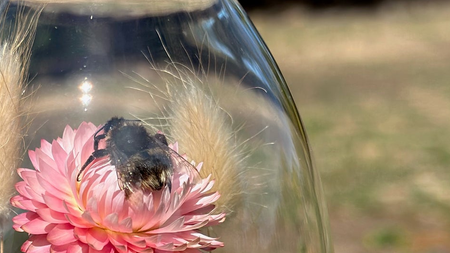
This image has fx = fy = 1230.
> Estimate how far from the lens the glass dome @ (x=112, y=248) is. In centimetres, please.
It's about 21.1 cm away.
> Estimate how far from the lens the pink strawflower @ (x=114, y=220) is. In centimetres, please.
It's about 21.0 cm away.
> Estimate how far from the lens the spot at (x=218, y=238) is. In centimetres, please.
It's about 22.7 cm away.
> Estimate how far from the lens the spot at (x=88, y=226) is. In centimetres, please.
It's about 21.1 cm away.
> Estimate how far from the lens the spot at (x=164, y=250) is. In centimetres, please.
It's about 21.3 cm away.
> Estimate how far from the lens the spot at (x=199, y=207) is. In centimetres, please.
It's about 21.8 cm away.
